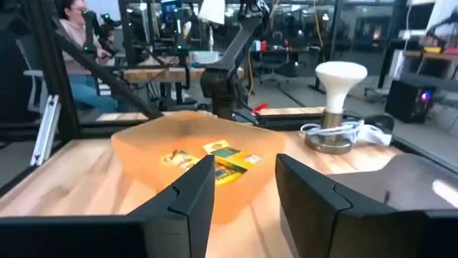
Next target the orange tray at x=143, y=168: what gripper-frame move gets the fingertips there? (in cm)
14.2 cm left, 13.3 cm down, 22.1 cm forward.

